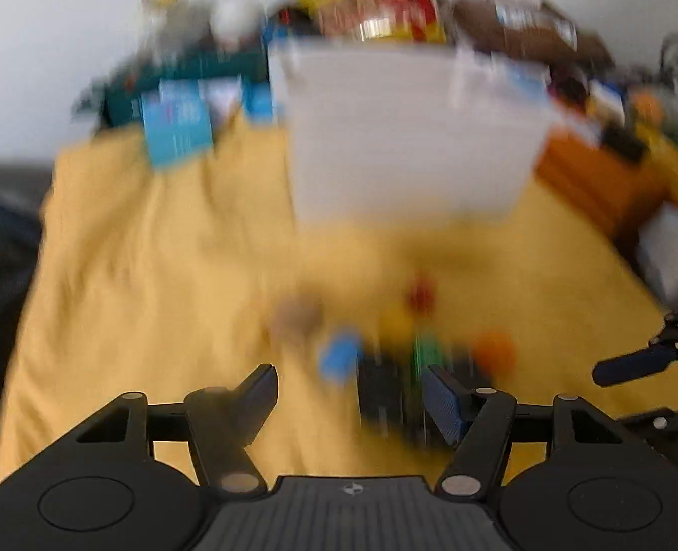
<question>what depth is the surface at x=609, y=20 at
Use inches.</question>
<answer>18.6 inches.</answer>
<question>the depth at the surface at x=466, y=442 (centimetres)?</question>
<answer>7.1 centimetres.</answer>
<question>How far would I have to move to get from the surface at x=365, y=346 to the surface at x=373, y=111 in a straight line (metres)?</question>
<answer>0.170 metres.</answer>
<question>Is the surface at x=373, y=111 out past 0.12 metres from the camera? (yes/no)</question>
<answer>Yes.</answer>
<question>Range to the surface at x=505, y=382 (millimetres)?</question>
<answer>251 millimetres.</answer>
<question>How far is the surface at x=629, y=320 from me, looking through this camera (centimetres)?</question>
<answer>29.3 centimetres.</answer>
